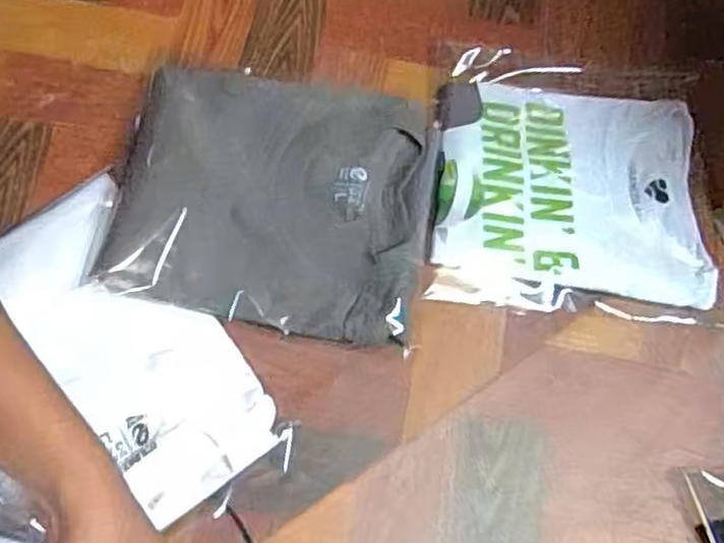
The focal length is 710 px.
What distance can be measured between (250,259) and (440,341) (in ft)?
0.548

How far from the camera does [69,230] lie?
0.534m

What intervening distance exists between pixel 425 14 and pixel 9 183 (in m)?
0.423

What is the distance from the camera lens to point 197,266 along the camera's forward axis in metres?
0.550

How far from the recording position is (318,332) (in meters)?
0.559

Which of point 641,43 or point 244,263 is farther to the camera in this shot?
point 641,43

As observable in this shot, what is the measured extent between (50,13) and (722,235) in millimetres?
652

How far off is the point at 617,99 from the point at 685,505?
0.351 metres

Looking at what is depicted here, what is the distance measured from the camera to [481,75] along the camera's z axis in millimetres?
668

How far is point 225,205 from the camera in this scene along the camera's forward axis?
57.2 centimetres

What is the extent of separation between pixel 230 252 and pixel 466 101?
26.1 cm

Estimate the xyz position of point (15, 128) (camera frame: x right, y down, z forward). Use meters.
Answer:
(-0.306, -0.125, 0.589)

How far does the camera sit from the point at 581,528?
58.6cm

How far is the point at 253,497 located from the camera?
0.545m

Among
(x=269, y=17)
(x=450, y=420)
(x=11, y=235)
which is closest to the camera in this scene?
(x=11, y=235)

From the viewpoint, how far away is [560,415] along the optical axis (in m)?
0.607

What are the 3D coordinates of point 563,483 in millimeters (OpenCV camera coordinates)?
(153, 162, 593)

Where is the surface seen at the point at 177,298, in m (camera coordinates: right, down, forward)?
(-0.143, 0.021, 0.539)

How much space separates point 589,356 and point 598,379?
0.064 ft

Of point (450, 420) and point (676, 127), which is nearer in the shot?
point (450, 420)

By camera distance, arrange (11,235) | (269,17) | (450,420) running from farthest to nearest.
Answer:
(269,17), (450,420), (11,235)

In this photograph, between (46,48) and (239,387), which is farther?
(46,48)

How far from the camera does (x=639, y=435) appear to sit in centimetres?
61.1
